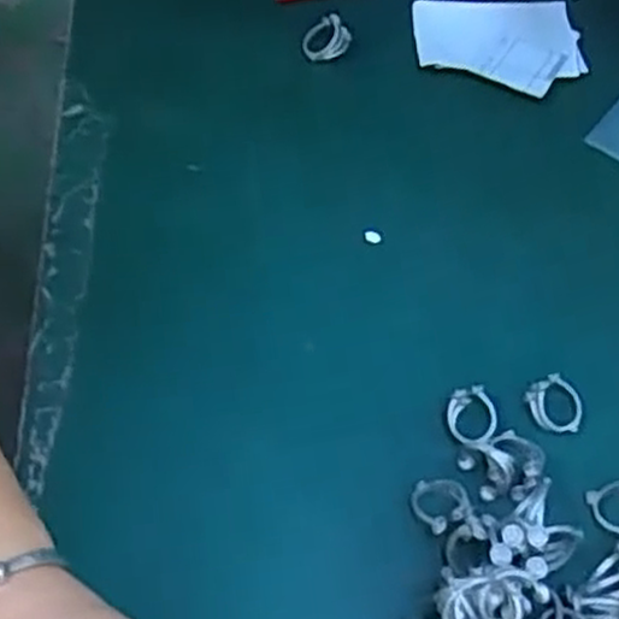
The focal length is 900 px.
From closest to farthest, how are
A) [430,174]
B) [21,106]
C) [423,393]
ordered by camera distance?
[423,393], [430,174], [21,106]

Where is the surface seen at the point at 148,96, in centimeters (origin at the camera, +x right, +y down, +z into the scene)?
(-8.2, -10.8, 45.3)

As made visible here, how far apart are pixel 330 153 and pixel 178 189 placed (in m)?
0.072

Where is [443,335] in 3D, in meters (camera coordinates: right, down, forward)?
(0.055, 0.010, 0.368)

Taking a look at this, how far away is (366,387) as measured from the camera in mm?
359

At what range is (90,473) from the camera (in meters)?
0.338

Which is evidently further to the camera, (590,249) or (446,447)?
(590,249)

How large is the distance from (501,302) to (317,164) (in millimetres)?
107

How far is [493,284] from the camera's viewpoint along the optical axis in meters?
0.378

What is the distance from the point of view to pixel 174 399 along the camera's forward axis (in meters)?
0.357

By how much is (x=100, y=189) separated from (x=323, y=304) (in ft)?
0.388

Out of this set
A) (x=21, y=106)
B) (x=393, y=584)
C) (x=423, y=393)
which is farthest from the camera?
(x=21, y=106)

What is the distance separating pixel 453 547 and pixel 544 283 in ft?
0.395

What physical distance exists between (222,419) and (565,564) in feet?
0.448

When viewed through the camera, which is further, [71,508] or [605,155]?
[605,155]

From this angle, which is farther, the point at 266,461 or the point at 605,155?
the point at 605,155

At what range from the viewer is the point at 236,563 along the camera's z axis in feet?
1.060

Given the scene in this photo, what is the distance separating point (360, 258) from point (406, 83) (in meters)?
0.098

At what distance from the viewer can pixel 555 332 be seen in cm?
36.6

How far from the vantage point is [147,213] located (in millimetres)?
406

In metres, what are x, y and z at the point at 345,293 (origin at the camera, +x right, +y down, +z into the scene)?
(0.015, -0.007, 0.382)

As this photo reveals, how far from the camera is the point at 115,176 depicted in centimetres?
41.7

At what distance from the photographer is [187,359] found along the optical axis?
366mm
